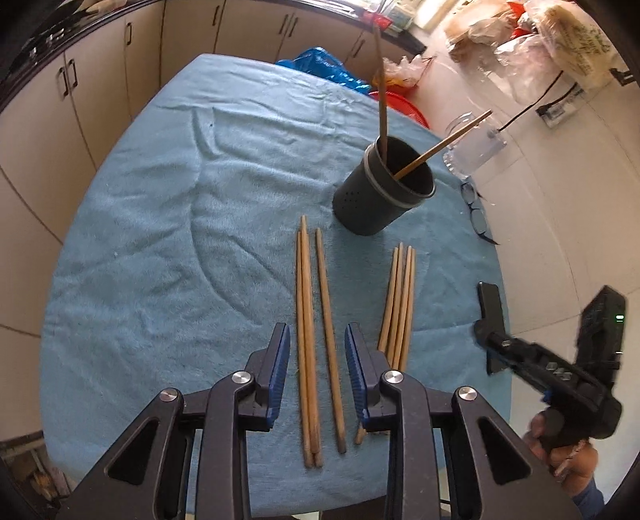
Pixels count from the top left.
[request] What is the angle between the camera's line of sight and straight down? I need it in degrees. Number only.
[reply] 32
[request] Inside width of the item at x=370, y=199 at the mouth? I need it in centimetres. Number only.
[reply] 7
